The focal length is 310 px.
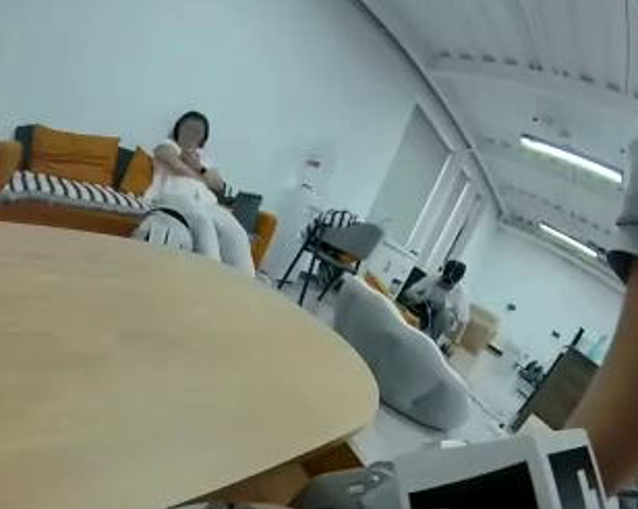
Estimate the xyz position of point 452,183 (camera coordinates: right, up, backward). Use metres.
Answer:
(2.091, 1.160, -5.223)

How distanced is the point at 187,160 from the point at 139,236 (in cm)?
81.9

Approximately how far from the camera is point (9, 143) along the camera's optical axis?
108.4 centimetres

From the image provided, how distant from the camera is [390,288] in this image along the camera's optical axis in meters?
4.18

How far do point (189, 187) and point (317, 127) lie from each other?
157.1 centimetres

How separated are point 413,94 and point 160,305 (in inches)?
167.21

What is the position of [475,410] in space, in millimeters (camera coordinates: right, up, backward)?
(1298, -1122, -2285)

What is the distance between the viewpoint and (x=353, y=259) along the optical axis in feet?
8.50

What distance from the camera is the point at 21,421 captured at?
0.10 m

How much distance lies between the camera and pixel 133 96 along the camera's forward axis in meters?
1.87

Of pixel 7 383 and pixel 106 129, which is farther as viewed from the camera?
pixel 106 129

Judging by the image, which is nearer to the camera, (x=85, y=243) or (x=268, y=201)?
(x=85, y=243)

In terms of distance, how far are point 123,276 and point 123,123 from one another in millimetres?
2063

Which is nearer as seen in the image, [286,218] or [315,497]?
[315,497]

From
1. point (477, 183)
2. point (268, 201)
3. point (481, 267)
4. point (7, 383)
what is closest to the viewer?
point (7, 383)

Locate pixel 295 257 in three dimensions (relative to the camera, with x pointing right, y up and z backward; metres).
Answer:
(-0.196, -0.023, -2.721)

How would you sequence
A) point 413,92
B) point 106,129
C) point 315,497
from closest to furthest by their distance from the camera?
point 315,497 → point 106,129 → point 413,92

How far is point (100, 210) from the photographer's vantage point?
53.77 inches

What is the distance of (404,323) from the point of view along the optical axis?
1.46 metres

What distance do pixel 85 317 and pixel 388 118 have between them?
3927mm

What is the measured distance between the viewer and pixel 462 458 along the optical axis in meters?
0.11

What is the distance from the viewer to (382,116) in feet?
11.85

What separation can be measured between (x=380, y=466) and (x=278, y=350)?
20.6cm
